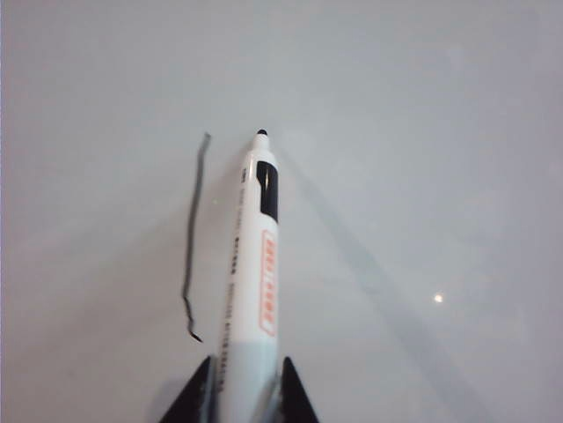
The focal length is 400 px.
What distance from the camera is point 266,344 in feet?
0.313

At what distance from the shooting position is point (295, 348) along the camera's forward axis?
0.215 m

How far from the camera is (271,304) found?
105 mm

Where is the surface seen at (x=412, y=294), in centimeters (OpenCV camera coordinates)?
(6.0, 4.1, 19.3)

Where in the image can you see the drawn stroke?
(190, 239)

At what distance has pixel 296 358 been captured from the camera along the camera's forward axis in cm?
21.6

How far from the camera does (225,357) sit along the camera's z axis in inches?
3.62

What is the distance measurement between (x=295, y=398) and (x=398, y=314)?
0.125 m

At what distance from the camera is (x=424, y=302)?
0.629 feet

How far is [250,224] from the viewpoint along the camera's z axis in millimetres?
122

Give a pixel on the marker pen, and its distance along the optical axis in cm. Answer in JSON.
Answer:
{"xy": [251, 274], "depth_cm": 10.8}

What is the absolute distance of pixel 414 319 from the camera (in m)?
0.192

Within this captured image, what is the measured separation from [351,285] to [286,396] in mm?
123

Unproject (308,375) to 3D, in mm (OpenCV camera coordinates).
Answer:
(12, 90, 217)
